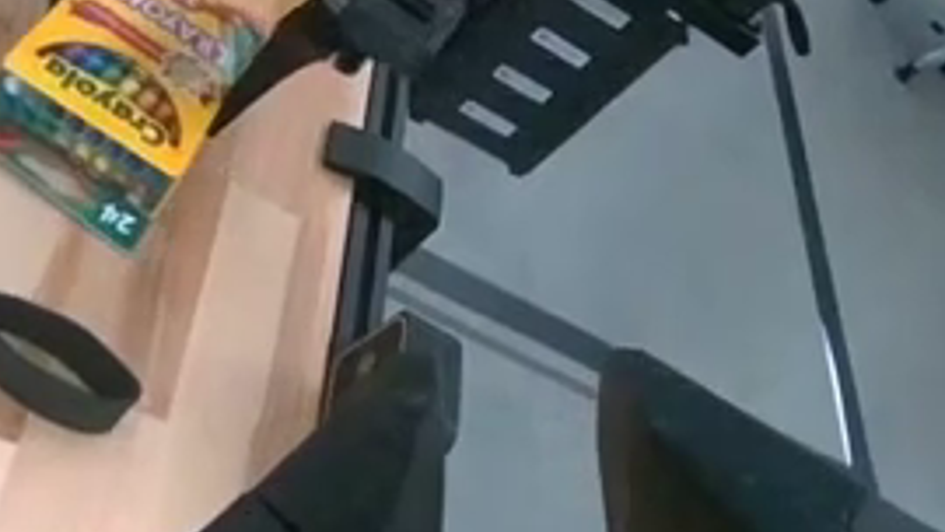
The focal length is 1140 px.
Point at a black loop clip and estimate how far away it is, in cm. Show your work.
Position in the image: (54, 362)
Endpoints: (19, 400), (78, 322)
Size in the image = √((78 − 19)² + (400 − 322)²) = 98 px
Physical size ≈ 2.9 cm
Depth = focal length × physical size / size in the image = 1140 × 2.9 / 98 = 33.7 cm
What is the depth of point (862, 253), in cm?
268.2
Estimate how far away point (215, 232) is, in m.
0.434
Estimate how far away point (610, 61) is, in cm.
79.5
